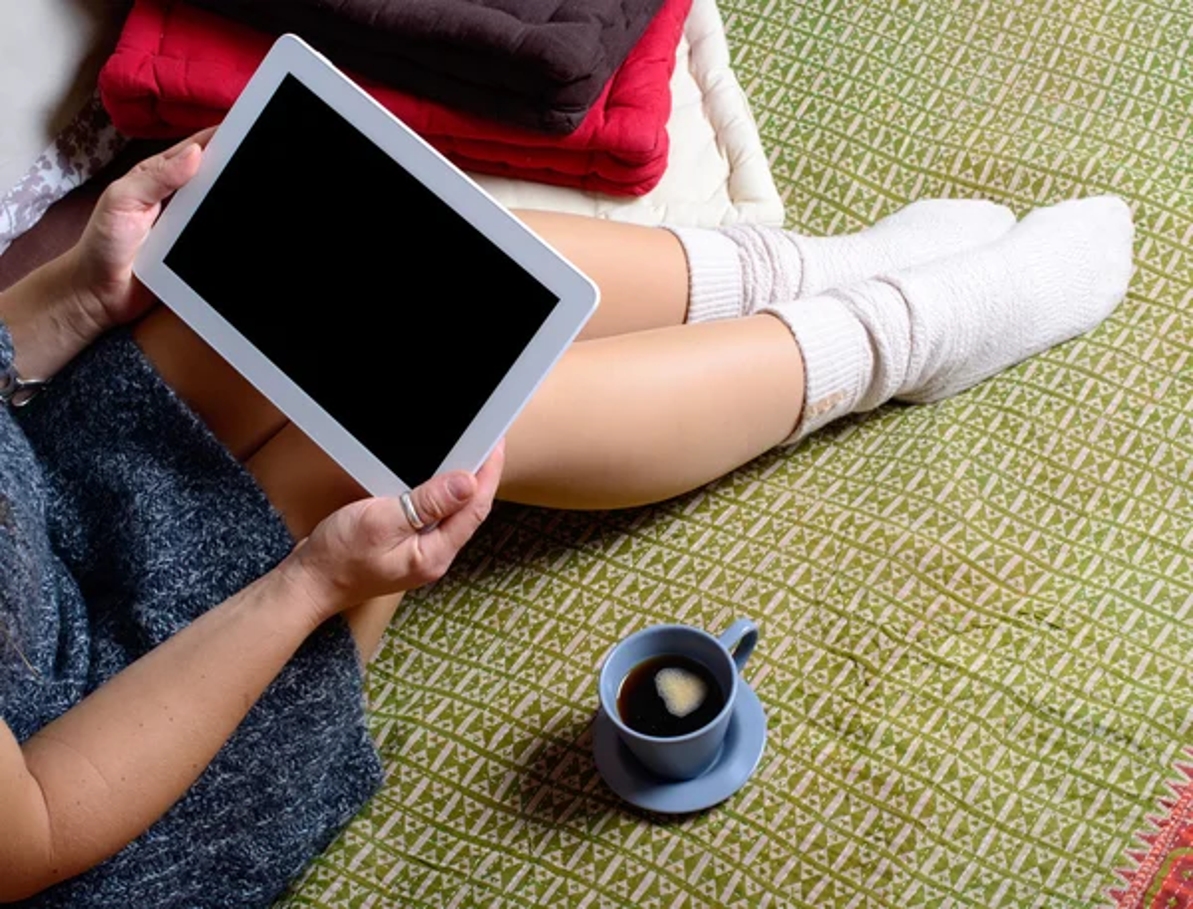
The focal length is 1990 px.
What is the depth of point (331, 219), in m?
1.32
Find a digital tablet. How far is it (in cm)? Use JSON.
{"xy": [360, 279], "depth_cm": 131.8}
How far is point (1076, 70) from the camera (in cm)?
175.1
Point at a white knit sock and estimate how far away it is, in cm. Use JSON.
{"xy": [961, 311], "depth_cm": 154.6}
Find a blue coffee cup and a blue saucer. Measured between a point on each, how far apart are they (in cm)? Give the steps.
Blue coffee cup: pixel (694, 649), depth: about 136.9 cm
Blue saucer: pixel (684, 790), depth: about 140.3 cm
Offset in the image plane: about 10.3 cm
Depth offset = 140.3 - 136.9 = 3.4 cm
Total distance = sqrt(offset in the image plane^2 + depth offset^2) = sqrt(10.3^2 + 3.4^2) = 10.8 cm
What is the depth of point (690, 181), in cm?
172.9
